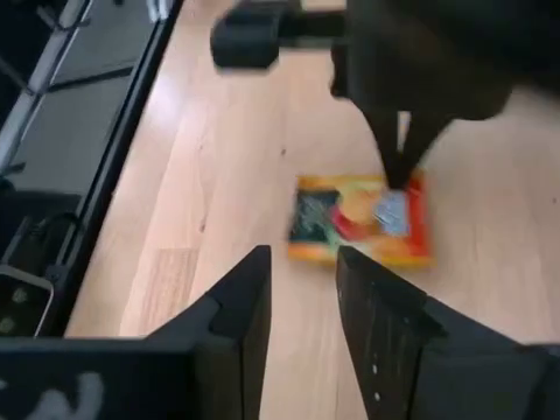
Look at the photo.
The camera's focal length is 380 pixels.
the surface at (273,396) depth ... 19 centimeters
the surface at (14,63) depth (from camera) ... 211 centimeters
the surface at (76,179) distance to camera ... 32 centimeters
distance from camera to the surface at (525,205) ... 20 centimeters
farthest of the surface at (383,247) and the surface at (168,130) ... The surface at (168,130)
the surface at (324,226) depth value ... 22 centimeters
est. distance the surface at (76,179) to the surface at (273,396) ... 25 centimeters
